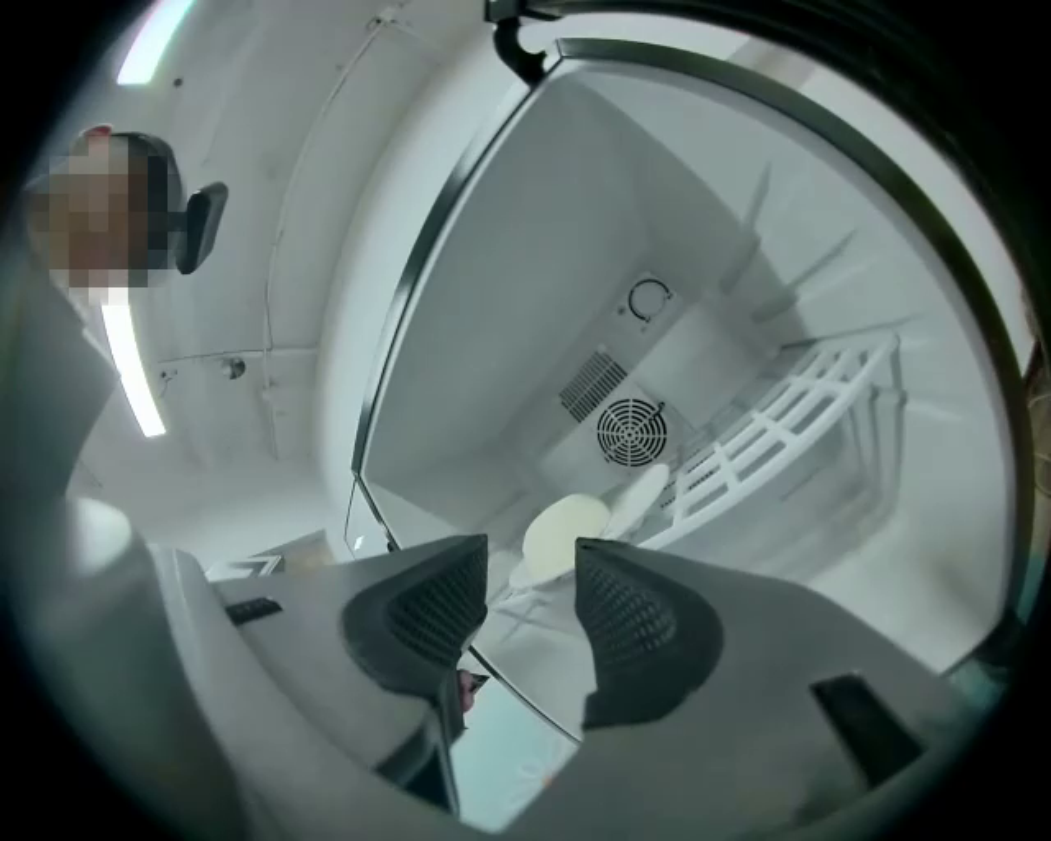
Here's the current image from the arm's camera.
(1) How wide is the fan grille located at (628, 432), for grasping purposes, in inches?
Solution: Roughly 3.2 in.
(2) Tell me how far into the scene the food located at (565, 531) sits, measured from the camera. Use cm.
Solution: Roughly 17.5 cm.
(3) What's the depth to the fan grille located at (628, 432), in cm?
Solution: Roughly 27.0 cm.
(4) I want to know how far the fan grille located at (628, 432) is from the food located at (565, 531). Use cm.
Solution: Roughly 14.6 cm.
